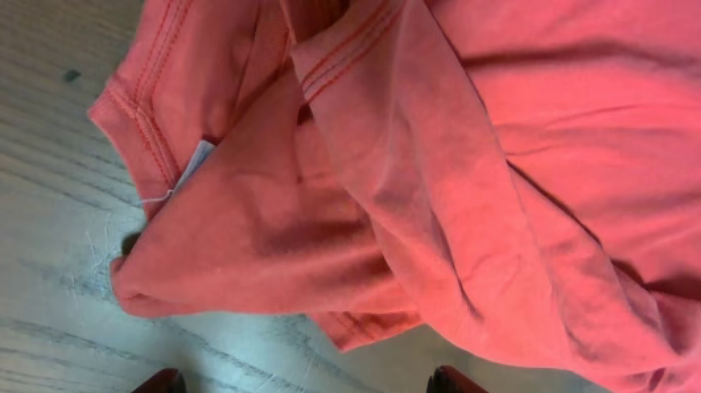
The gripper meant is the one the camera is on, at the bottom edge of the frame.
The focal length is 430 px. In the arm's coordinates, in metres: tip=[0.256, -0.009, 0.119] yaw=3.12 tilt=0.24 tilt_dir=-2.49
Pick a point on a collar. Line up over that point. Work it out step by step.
Collar: at (147, 132)
Where the gripper would land: (259, 226)
Gap right in the picture ≈ -0.049 m
Gap up in the picture ≈ 0.047 m
Picture right, in the arm's axes = (cos(yaw), sin(yaw)) = (cos(3.12), sin(3.12)) = (-1.000, 0.022)
Picture up, in the arm's axes = (-sin(yaw), cos(yaw)) = (-0.022, -1.000)
Move = gap right × picture right + gap up × picture up = -0.049 × (-1.000, 0.022) + 0.047 × (-0.022, -1.000) = (0.048, -0.048) m
Goal = tip + move = (0.256, -0.009) + (0.048, -0.048) = (0.304, -0.057) m
Length of the move = √(0.048² + (-0.048)²) = 0.068 m
Lined up already (within 0.02 m)? 0.068 ≥ 0.02, so no
